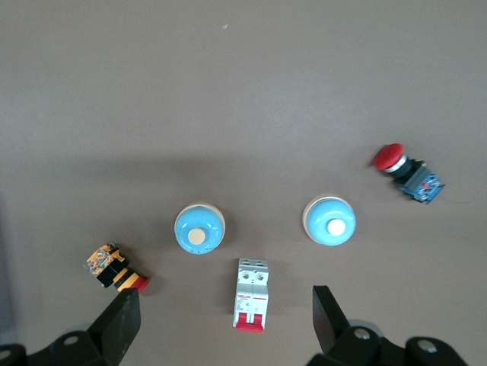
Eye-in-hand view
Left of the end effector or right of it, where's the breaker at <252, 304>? right
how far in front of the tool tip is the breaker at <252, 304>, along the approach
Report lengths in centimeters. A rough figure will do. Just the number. 16
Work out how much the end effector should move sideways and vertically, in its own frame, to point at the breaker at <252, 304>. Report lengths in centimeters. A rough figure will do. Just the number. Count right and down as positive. 2, 10
